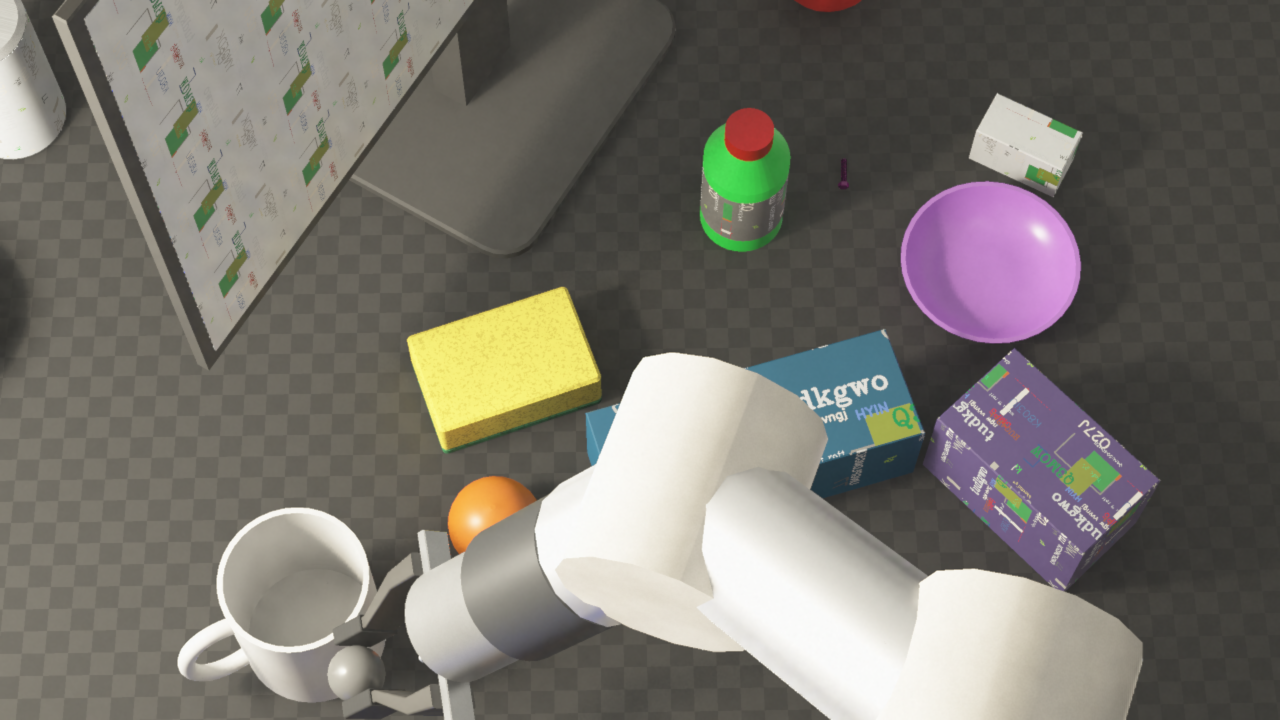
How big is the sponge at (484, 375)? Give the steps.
True size ≈ 10.6 cm
Edge pixels: (424, 396), (587, 342)
Size in pixels = √((587 − 424)² + (396 − 342)²) = 172 px
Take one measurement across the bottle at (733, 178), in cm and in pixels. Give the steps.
True size ≈ 5.2 cm
Edge pixels: (702, 175), (786, 184)
Size in pixels = √((786 − 702)² + (184 − 175)²) = 84 px
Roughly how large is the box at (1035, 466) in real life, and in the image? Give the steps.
True size ≈ 12.5 cm
Edge pixels: (962, 397), (1115, 542)
Size in pixels = √((1115 − 962)² + (542 − 397)²) = 211 px
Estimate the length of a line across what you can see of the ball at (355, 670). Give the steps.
True size ≈ 2.9 cm
Edge pixels: (328, 679), (382, 662)
Size in pixels = √((382 − 328)² + (679 − 662)²) = 57 px
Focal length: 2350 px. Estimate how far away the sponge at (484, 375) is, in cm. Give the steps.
Depth = focal length × true size / size in pixels = 2350 × 10.6 / 172 = 144.8 cm
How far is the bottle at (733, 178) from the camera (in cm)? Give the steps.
Depth = focal length × true size / size in pixels = 2350 × 5.2 / 84 = 145.5 cm
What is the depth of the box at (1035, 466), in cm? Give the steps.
Depth = focal length × true size / size in pixels = 2350 × 12.5 / 211 = 139.2 cm
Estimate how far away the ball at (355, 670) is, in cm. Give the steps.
Depth = focal length × true size / size in pixels = 2350 × 2.9 / 57 = 119.6 cm
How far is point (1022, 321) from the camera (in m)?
1.50
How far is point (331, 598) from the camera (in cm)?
142.5
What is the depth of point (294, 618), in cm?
141.9
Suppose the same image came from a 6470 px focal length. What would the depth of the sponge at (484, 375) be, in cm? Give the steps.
Depth = focal length × true size / size in pixels = 6470 × 10.6 / 172 = 398.7 cm
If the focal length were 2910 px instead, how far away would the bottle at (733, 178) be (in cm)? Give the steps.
Depth = focal length × true size / size in pixels = 2910 × 5.2 / 84 = 180.1 cm
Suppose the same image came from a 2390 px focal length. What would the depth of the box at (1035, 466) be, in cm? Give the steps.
Depth = focal length × true size / size in pixels = 2390 × 12.5 / 211 = 141.6 cm
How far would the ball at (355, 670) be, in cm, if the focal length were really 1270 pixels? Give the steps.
Depth = focal length × true size / size in pixels = 1270 × 2.9 / 57 = 64.6 cm
